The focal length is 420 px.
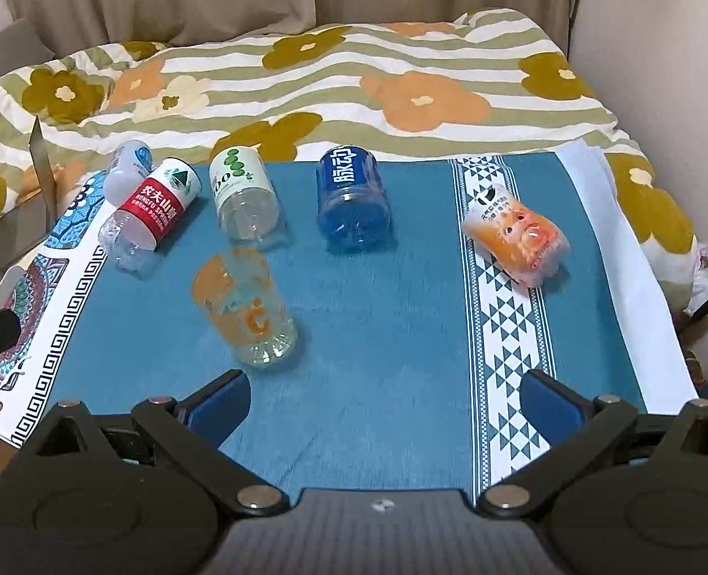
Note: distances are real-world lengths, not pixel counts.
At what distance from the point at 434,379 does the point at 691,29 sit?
2.798ft

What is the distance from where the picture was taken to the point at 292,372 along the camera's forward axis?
0.270 m

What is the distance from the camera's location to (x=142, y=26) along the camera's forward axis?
3.890 feet

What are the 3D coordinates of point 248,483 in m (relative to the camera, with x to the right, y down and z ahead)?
(-0.017, 0.032, 0.061)

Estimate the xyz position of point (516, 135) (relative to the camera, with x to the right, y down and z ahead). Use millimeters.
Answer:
(279, -263, 657)

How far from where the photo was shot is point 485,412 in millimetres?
231

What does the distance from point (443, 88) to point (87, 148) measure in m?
0.876

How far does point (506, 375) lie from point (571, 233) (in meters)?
0.129

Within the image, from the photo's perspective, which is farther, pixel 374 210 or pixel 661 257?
pixel 661 257

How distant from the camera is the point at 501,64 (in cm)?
82.2

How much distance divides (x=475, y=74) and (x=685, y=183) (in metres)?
0.512

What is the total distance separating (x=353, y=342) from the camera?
277 millimetres

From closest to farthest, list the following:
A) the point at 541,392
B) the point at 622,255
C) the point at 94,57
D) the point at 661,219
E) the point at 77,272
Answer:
the point at 541,392
the point at 622,255
the point at 77,272
the point at 661,219
the point at 94,57

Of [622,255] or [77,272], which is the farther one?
[77,272]

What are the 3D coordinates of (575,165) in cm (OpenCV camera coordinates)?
(19.8, -10.9, 33.0)

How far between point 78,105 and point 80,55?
12.18 inches

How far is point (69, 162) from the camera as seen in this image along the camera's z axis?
0.869 meters

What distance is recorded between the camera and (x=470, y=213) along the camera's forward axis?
0.273 metres

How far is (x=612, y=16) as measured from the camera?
75.0 cm

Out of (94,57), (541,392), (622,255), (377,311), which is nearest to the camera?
(541,392)

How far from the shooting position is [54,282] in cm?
36.5

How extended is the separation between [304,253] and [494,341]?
0.526ft

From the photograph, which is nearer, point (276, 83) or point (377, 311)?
point (377, 311)
